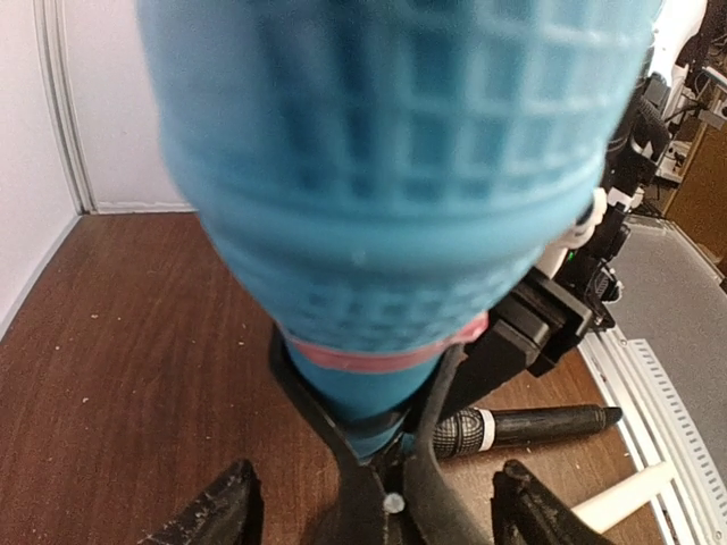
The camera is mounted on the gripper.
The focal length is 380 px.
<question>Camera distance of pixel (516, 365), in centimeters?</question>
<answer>approx. 13.1 cm</answer>
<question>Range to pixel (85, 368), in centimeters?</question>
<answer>approx. 30.8 cm</answer>
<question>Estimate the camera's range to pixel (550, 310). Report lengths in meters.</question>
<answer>approx. 0.139 m</answer>
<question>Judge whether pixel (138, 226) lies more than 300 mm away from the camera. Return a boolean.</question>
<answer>true</answer>
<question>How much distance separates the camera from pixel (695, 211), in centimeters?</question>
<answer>approx. 211.5 cm</answer>
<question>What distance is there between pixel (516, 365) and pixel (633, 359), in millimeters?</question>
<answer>approx. 401 mm</answer>
